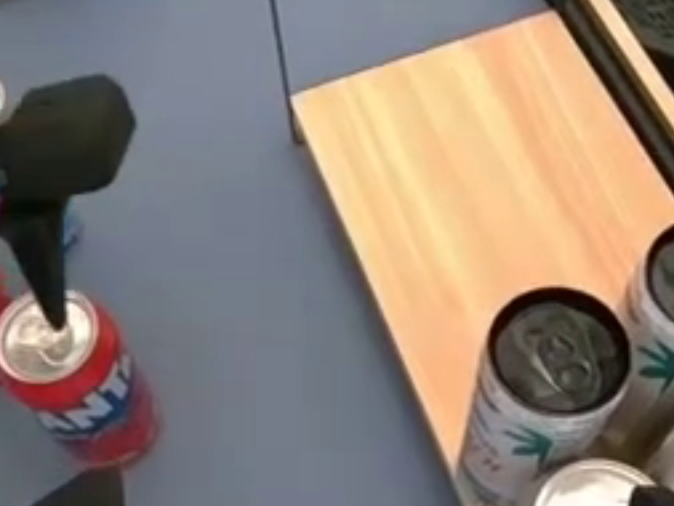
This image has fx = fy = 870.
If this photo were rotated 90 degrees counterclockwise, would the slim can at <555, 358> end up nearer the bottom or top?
Top.
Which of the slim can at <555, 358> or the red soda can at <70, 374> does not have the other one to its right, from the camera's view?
The slim can.
